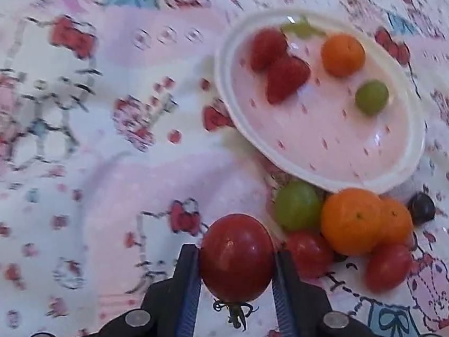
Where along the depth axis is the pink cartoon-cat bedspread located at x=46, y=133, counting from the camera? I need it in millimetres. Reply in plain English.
Measured from the camera, the pink cartoon-cat bedspread located at x=46, y=133 is 206 millimetres away.
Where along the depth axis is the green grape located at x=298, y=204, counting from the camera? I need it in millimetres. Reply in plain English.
Measured from the camera, the green grape located at x=298, y=204 is 206 millimetres away.
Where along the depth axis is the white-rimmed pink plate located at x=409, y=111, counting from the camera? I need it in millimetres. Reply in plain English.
Measured from the camera, the white-rimmed pink plate located at x=409, y=111 is 279 millimetres away.
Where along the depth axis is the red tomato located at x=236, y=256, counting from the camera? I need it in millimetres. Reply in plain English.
Measured from the camera, the red tomato located at x=236, y=256 is 110 millimetres away.
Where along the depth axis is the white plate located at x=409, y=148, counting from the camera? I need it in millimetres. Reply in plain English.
Measured from the camera, the white plate located at x=409, y=148 is 259 millimetres away.
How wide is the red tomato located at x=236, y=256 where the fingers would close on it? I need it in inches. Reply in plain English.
Measured across, the red tomato located at x=236, y=256 comes to 1.1 inches.
